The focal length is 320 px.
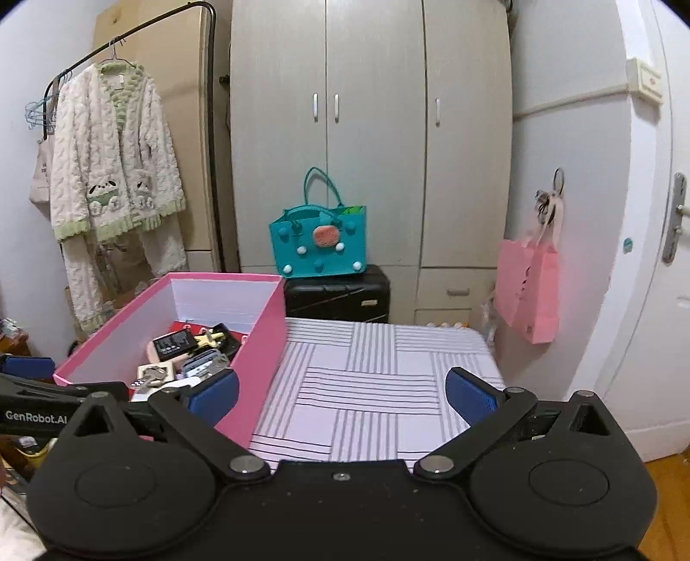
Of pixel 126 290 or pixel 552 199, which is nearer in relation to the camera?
pixel 552 199

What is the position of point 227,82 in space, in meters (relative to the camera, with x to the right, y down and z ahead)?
(-0.530, -1.013, 1.185)

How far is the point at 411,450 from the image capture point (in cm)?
32.6

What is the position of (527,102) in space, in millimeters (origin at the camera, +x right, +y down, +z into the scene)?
(703, -741, 889)

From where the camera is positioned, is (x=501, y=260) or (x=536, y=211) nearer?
(x=536, y=211)

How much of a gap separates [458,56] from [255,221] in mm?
1010

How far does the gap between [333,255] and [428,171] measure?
0.48 m

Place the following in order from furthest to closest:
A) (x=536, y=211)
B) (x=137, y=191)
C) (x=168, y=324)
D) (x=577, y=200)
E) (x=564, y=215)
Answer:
(x=137, y=191)
(x=536, y=211)
(x=564, y=215)
(x=577, y=200)
(x=168, y=324)

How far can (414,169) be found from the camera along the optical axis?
3.560 feet

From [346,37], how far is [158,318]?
1.09 m

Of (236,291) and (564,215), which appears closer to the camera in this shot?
(236,291)

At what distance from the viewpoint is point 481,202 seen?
112.8cm

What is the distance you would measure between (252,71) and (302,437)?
3.872 feet

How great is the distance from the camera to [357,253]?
1.05 meters

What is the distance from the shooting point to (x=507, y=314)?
3.234 feet

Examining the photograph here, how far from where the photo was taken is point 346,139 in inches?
41.12

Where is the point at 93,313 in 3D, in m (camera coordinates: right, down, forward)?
(-0.879, 0.051, 0.897)

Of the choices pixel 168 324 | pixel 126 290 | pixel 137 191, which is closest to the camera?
pixel 168 324

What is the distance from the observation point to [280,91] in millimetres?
964

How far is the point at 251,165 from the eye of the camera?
1082 mm

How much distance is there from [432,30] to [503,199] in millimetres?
720

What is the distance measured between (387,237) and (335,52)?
737mm

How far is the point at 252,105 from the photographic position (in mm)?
987
